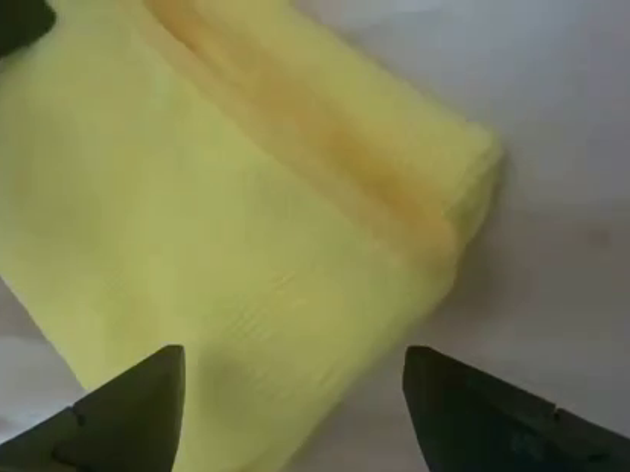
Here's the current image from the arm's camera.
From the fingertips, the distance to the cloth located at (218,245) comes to 4.3 cm.
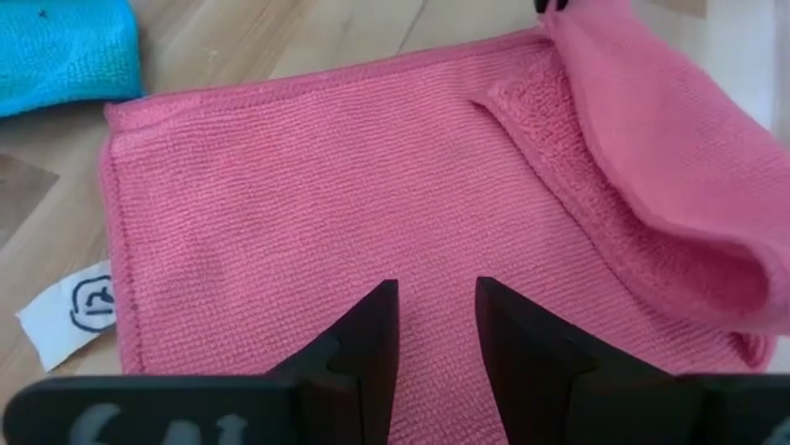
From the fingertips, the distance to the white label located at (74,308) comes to 10.9 cm.
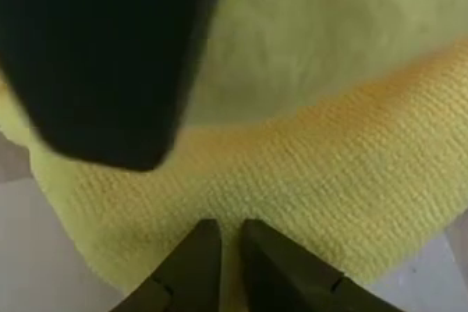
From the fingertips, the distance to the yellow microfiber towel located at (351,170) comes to 3.4 cm.
